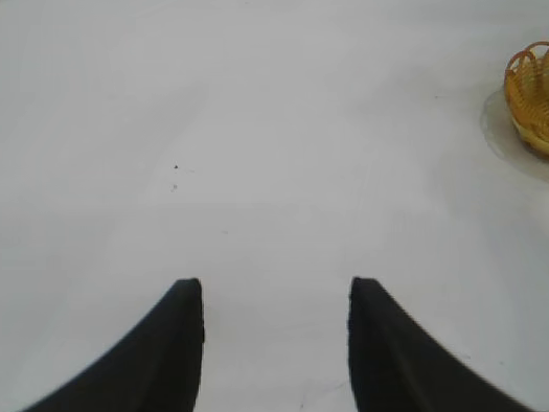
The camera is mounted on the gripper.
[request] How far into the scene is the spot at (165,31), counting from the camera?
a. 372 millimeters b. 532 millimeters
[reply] b
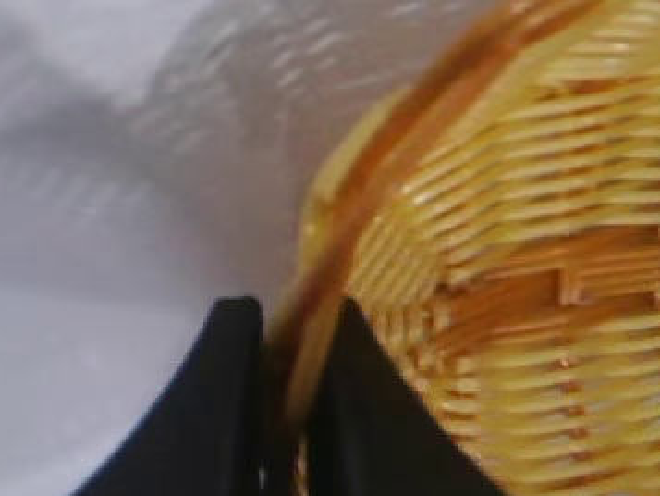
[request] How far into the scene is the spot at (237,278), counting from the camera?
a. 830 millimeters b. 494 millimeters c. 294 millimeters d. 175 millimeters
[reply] d
